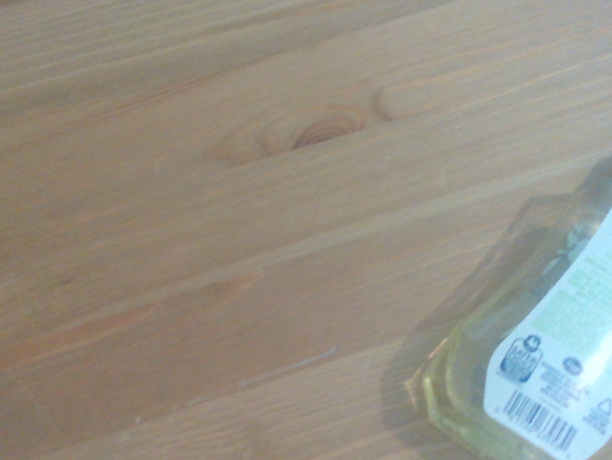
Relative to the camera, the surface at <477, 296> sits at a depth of twenty-seven centimetres.
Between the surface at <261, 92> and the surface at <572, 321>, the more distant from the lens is the surface at <261, 92>.
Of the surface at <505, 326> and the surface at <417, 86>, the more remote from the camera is the surface at <417, 86>.
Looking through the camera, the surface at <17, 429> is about twenty-six centimetres away.
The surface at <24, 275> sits twenty-seven centimetres from the camera.
